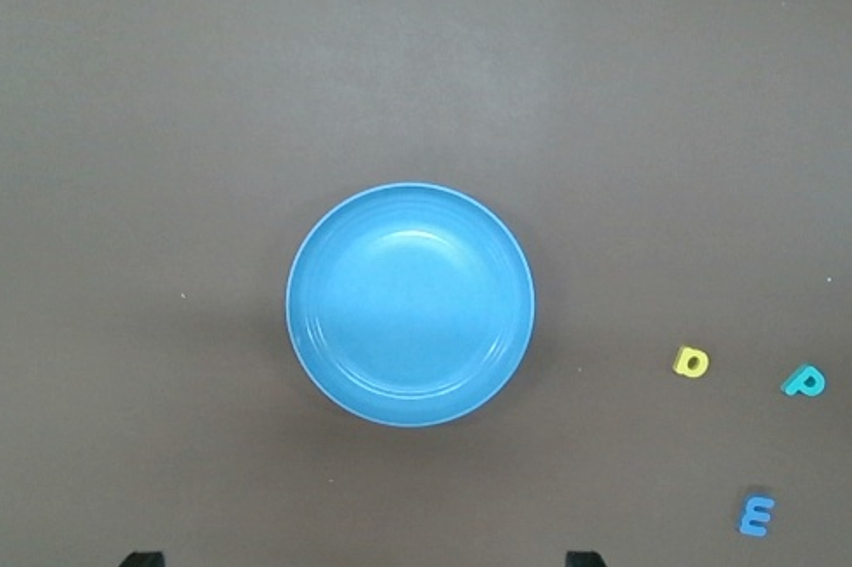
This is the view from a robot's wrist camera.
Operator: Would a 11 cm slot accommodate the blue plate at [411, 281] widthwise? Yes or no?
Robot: No.
